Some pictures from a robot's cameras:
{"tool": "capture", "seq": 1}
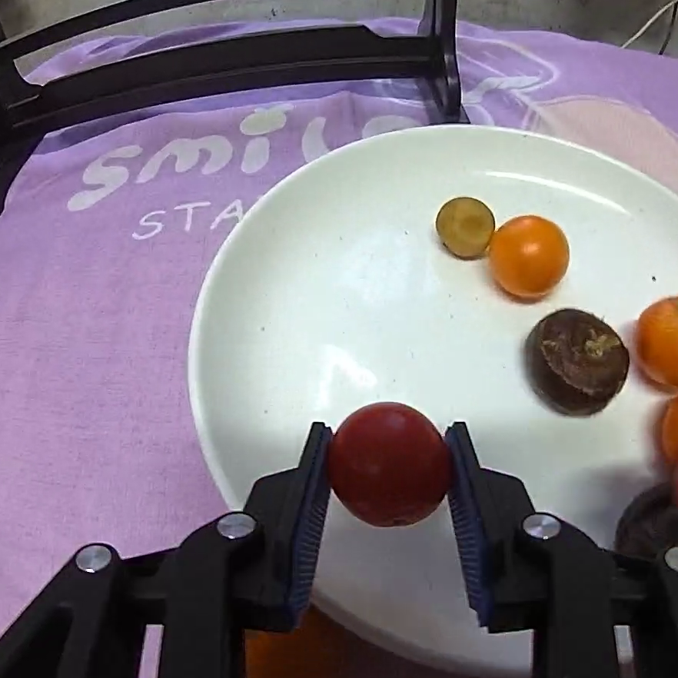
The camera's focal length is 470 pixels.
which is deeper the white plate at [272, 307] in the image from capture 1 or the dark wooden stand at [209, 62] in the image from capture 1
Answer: The dark wooden stand.
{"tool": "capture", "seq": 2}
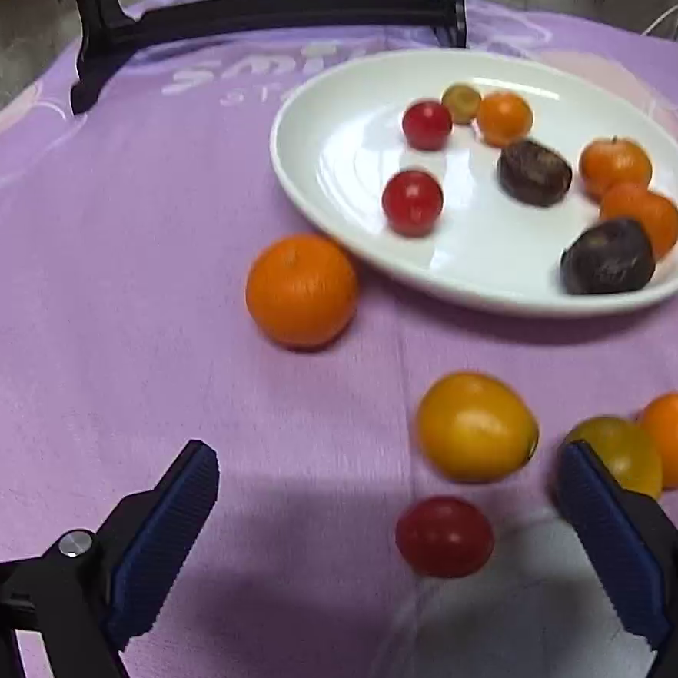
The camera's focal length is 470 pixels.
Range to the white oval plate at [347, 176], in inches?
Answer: Approx. 10.0 inches.
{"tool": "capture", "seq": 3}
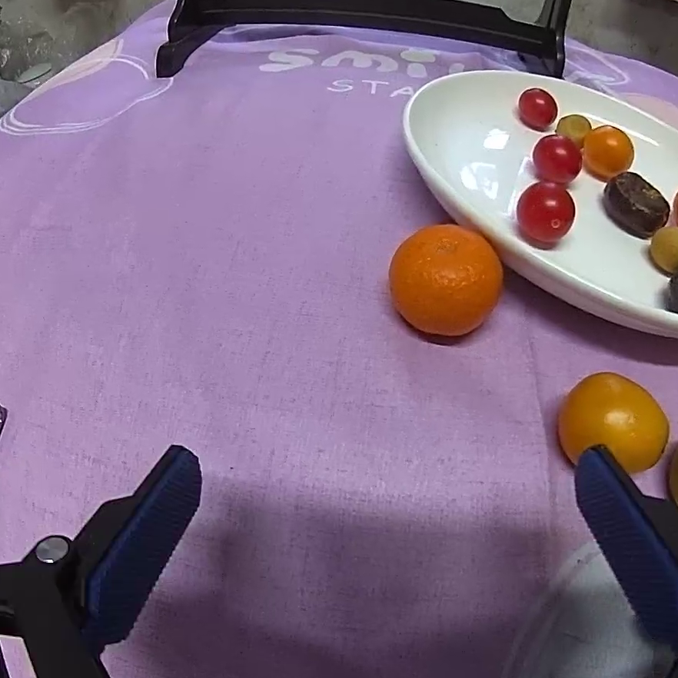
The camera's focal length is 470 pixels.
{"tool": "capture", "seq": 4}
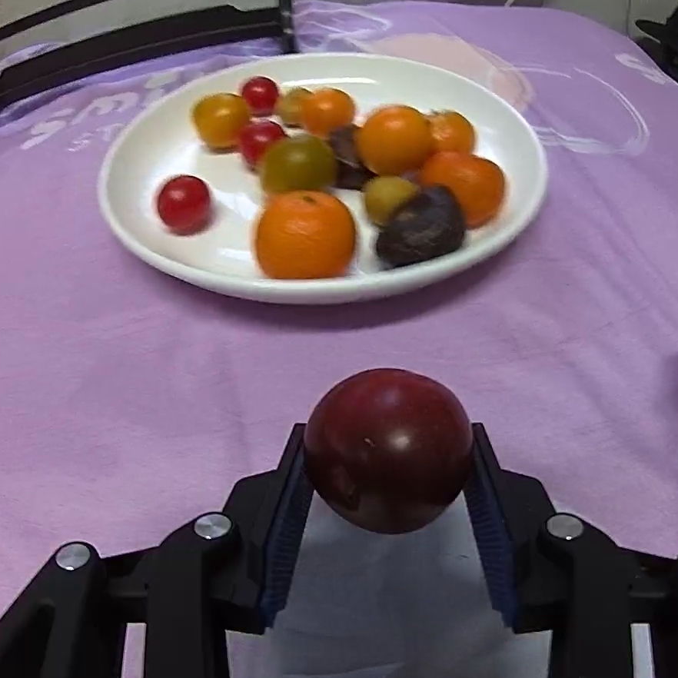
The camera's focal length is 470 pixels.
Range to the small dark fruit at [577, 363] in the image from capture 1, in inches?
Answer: Approx. 6.4 inches.
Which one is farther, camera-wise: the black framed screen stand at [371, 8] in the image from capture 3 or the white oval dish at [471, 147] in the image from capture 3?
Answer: The black framed screen stand.
